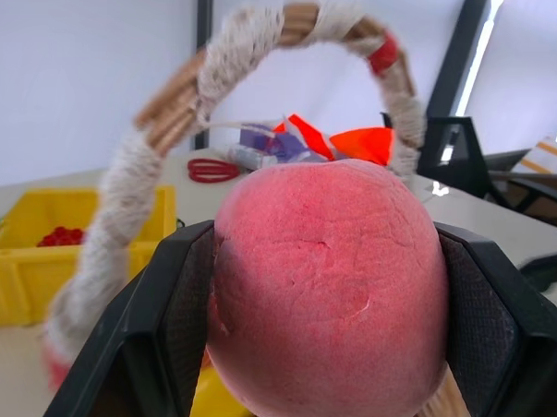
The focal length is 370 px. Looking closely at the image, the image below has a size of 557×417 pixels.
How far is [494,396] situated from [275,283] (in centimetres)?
4.5

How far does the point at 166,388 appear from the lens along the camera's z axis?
0.211 feet

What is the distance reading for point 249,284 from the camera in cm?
8.0

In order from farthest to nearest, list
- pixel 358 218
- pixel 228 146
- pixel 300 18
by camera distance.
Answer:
1. pixel 228 146
2. pixel 300 18
3. pixel 358 218

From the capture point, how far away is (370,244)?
7.9 cm

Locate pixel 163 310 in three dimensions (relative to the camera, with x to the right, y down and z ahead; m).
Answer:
(-0.019, 0.017, 0.062)

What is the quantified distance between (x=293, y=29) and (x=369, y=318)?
0.090 metres

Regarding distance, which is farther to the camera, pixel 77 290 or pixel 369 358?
pixel 77 290

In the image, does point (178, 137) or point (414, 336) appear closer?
point (414, 336)

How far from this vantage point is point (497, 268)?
2.72 inches

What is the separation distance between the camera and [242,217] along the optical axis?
88 mm

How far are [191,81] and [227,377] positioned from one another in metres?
0.077

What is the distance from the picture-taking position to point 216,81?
0.101 meters

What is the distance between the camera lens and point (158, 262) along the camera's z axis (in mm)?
76

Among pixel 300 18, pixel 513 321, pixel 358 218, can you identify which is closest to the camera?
pixel 513 321

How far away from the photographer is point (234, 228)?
0.088 metres

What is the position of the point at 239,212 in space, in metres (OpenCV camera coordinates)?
(-0.009, 0.001, 0.089)

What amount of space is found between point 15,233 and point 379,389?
38.3 centimetres

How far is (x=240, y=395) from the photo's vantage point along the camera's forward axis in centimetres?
8.5

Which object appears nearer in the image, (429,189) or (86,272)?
(86,272)

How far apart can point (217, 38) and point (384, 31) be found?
0.075 meters

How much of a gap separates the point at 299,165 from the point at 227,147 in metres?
0.605

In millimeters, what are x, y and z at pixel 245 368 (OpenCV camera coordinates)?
(-7, 36, 81)
